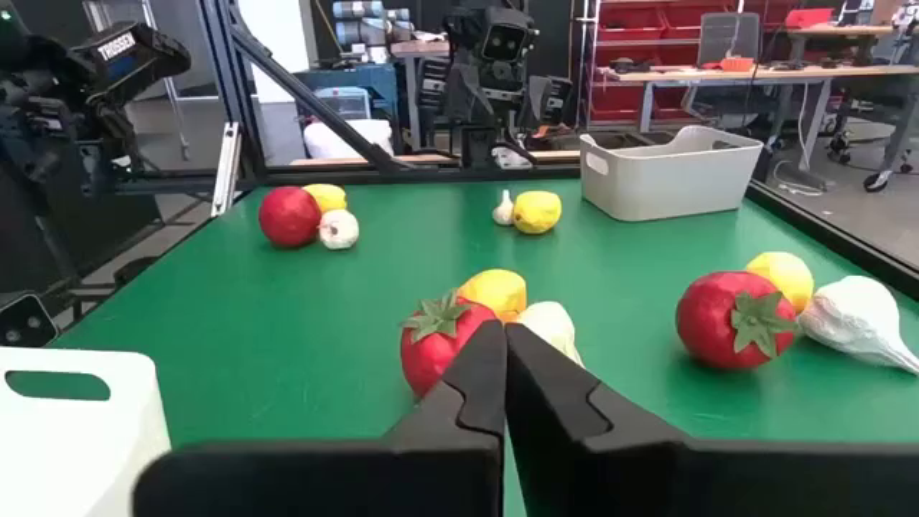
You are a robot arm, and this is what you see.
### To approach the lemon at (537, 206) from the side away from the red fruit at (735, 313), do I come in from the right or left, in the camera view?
Left

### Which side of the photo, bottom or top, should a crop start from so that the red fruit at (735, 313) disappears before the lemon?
Bottom

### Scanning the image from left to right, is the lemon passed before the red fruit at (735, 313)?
Yes

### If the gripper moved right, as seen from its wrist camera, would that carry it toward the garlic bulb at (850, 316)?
Yes

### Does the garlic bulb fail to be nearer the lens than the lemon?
No

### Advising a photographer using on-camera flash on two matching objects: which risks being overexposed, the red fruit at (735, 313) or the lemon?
The red fruit

